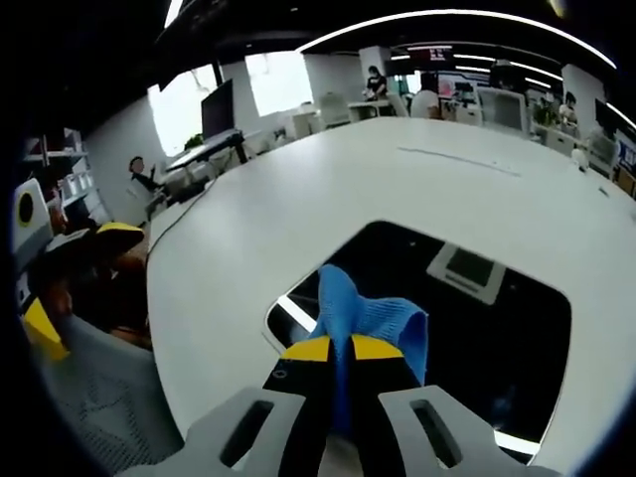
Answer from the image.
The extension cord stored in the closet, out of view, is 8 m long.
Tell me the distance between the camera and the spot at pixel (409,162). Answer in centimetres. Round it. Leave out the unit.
37
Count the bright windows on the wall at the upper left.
Two windows.
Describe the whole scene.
A gripper with yellow-and-black tips holds a blue cloth over a glossy black panel lying on a large white table. Behind it is an office with chairs, desks, screens and a few people, lit by bright windows and long ceiling lights.
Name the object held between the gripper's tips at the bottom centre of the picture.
It is a piece of blue cloth.
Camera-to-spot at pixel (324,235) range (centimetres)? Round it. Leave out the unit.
23
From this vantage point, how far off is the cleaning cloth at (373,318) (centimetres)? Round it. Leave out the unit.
11
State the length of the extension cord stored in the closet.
The extension cord is 8 m long.
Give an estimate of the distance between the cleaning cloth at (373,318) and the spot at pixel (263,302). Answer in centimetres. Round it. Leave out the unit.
10
